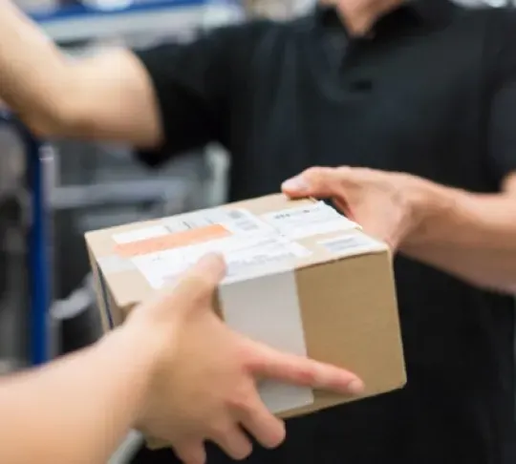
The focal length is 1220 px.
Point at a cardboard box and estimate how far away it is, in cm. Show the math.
Pixel: (269, 286)
Opposite edges: (89, 232), (398, 326)
Span in pixels = √((398 - 89)² + (326 - 232)²) = 323 px
Actual span ≈ 25.0 cm
Distance from the camera = focal length × actual span / span in pixels = 1220 × 25.0 / 323 = 94.4 cm
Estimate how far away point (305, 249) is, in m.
0.937
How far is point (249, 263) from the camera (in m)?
0.917
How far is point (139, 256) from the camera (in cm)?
96.2
